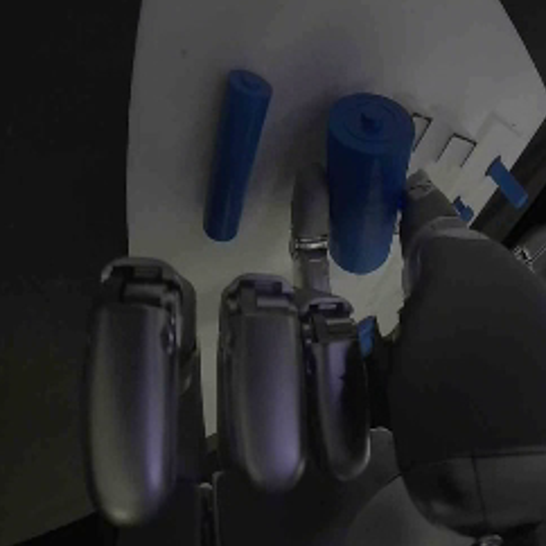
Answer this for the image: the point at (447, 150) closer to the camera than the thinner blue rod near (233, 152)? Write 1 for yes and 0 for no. 0
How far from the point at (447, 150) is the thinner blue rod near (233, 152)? 13.0 cm.
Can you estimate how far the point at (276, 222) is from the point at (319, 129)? 4.2 cm.
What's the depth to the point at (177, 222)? 12.1 cm.
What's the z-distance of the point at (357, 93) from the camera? 10.6 cm.
